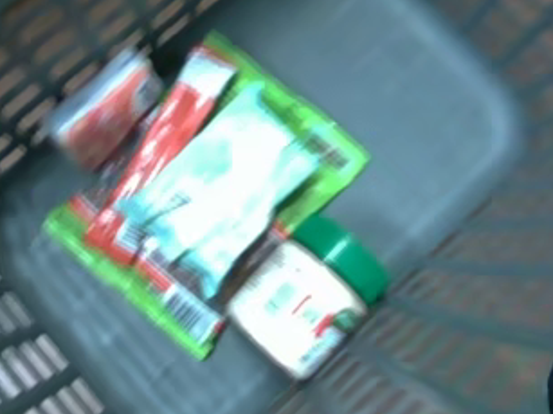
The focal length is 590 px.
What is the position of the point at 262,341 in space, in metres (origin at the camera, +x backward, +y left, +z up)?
(-0.335, 0.008, -0.075)

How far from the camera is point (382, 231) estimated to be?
41.0 cm

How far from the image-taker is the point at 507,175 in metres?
0.411

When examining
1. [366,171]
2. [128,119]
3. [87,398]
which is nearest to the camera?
[87,398]

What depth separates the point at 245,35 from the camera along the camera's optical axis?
0.430 metres

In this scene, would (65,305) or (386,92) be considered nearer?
(65,305)

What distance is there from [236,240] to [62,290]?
13.2cm

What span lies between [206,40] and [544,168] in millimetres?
248

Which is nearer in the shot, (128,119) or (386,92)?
(128,119)

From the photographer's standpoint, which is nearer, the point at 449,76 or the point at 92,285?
the point at 92,285

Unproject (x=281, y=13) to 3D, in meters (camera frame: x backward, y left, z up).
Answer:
(-0.434, -0.004, 0.146)

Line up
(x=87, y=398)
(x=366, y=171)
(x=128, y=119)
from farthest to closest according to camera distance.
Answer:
(x=366, y=171) > (x=128, y=119) > (x=87, y=398)

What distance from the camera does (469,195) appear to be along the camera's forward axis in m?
0.413

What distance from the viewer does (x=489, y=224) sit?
0.366m

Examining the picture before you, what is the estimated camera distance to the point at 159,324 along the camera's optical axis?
0.396 m

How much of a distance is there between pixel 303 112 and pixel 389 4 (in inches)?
4.46

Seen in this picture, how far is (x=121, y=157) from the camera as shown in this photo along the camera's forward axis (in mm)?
394

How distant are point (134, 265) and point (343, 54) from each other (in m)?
0.214

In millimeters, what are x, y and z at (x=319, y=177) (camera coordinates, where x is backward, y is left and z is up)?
(-409, -30, 21)

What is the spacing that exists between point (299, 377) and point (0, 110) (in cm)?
23.4

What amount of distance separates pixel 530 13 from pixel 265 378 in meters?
0.289

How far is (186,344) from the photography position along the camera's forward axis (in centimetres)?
39.5

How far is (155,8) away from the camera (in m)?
0.367
